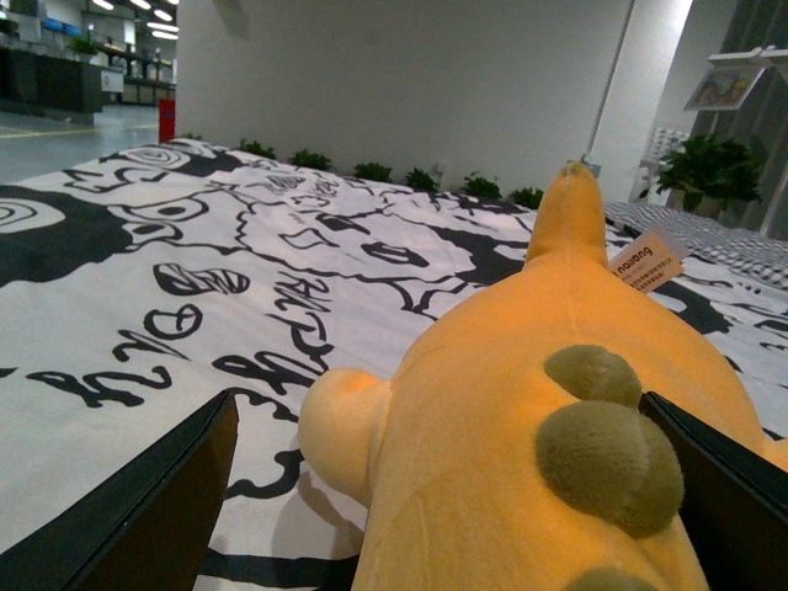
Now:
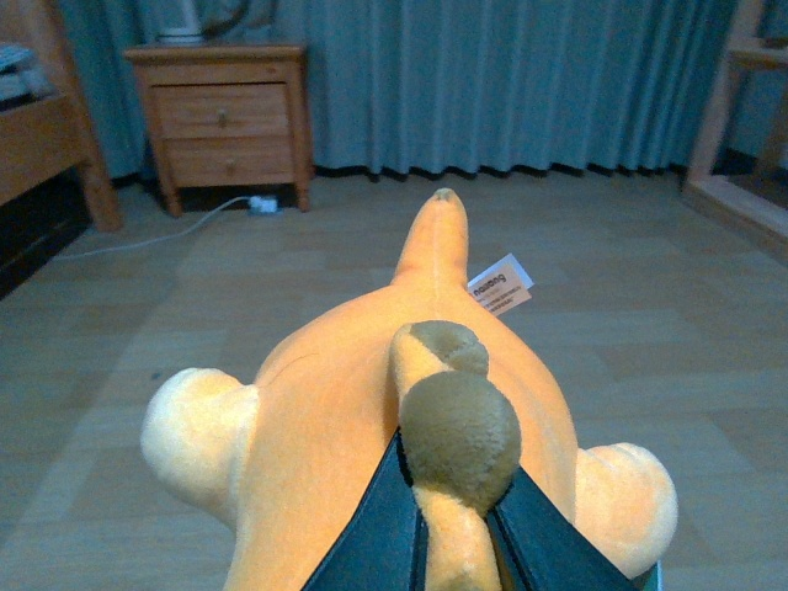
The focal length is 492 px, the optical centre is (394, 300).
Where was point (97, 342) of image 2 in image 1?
out of view
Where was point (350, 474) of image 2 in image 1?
moved
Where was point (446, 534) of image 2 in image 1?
moved
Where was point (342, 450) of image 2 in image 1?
moved
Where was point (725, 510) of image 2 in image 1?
out of view
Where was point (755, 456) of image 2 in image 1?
out of view
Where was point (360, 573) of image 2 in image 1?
on the gripper
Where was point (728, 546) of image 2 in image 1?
out of view
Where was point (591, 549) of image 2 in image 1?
on the gripper
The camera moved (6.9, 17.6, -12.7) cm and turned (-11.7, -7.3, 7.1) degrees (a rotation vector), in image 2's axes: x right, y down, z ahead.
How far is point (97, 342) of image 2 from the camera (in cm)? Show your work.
Match in image 1: out of view, so can't triangulate
Estimated depth: about 101.9 cm
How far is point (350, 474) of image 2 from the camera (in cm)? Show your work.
Match in image 1: it moved, so can't triangulate
Estimated depth: about 8.8 cm
